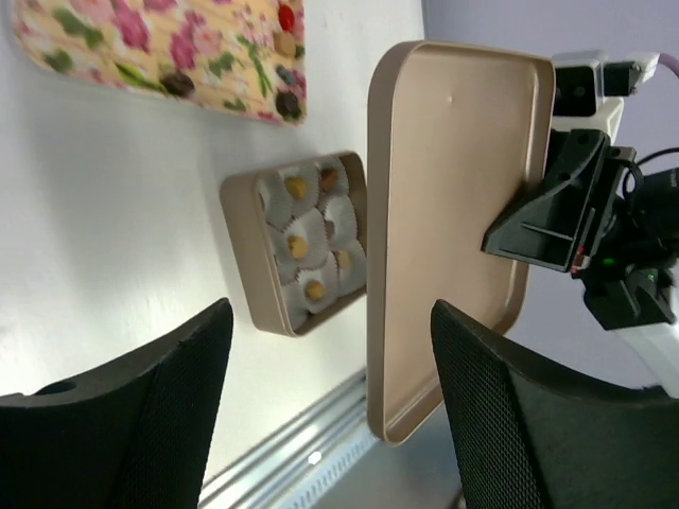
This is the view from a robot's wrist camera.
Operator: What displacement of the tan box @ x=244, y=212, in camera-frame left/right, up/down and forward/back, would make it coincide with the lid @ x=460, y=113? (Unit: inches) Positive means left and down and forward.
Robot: (-6.3, -1.2, -8.2)
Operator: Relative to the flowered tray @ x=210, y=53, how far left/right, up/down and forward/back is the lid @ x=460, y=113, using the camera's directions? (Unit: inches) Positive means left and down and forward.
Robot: (-7.7, 5.3, -8.2)
